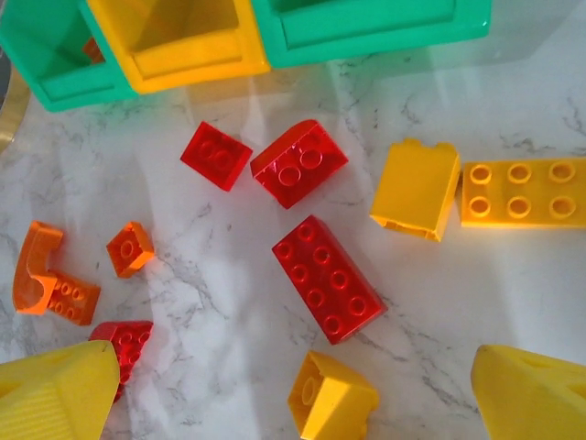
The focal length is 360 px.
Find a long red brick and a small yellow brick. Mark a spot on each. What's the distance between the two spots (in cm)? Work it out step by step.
Long red brick: pixel (328, 278), depth ≈ 18.7 cm
Small yellow brick: pixel (330, 396), depth ≈ 16.8 cm
Gap across the image ≈ 5.3 cm
Depth gap = 18.7 - 16.8 = 1.9 cm
Distance = √(gap across the image² + depth gap²) = √(5.3² + 1.9²) = 5.6 cm
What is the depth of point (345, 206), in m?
0.214
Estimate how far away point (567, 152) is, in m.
0.170
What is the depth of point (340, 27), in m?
0.196
